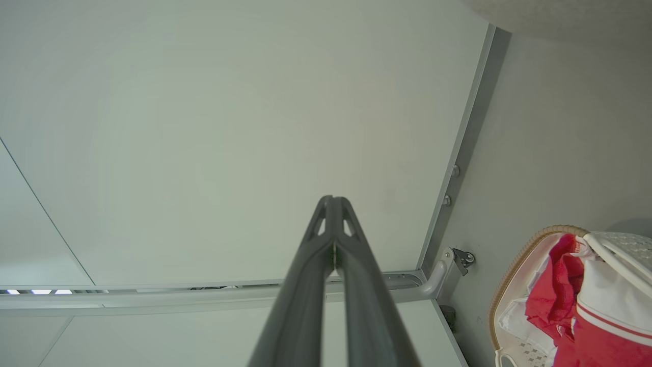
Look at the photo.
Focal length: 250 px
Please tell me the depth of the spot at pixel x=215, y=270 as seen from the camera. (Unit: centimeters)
84.6 cm
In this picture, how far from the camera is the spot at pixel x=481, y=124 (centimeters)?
68.3 cm
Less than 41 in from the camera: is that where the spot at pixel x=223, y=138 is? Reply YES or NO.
YES
